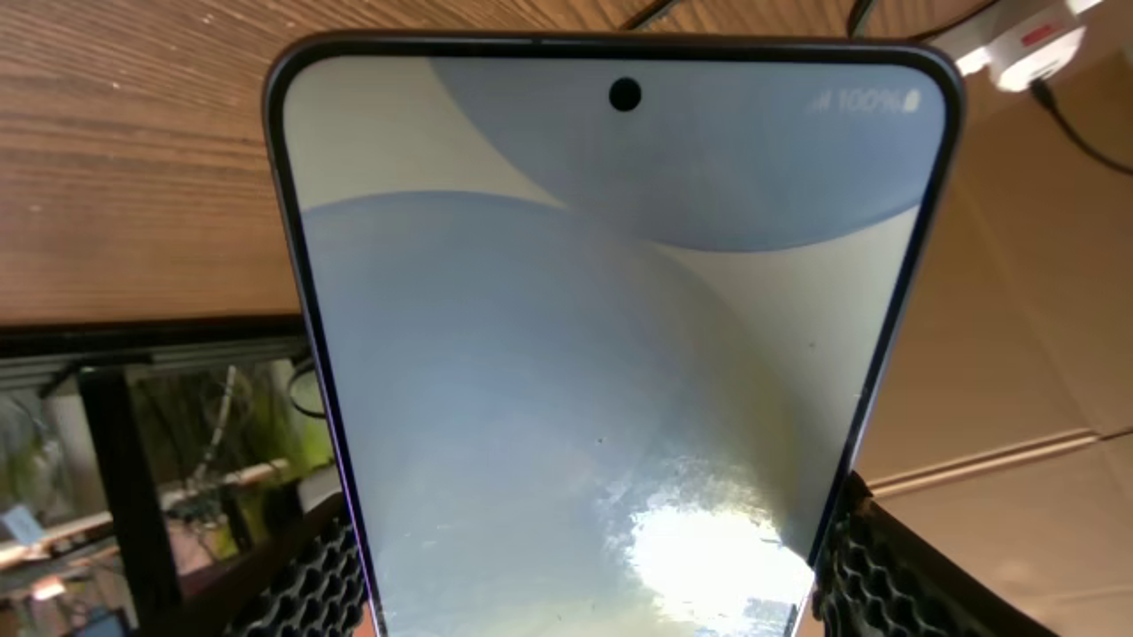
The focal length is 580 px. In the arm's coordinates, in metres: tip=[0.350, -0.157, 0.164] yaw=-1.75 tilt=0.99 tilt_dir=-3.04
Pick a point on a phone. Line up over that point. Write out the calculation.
Phone: pixel (608, 218)
Spot straight below the gripper: (562, 522)
Offset right in the picture ≈ 0.020 m
Offset up in the picture ≈ 0.037 m
Picture right, in the arm's axes = (cos(yaw), sin(yaw)) = (cos(-1.75), sin(-1.75)) = (-0.178, -0.984)
Picture up, in the arm's axes = (-sin(yaw), cos(yaw)) = (0.984, -0.178)
Move = offset right * picture right + offset up * picture up = 0.020 * (-0.178, -0.984) + 0.037 * (0.984, -0.178) = (0.033, -0.026) m
Target = tip + move = (0.350, -0.157) + (0.033, -0.026) = (0.383, -0.183) m
Length of the move = sqrt(0.033^2 + (-0.026)^2) = 0.042 m
Lined up before moving (within 0.02 m)? 0.042 >= 0.02, so no
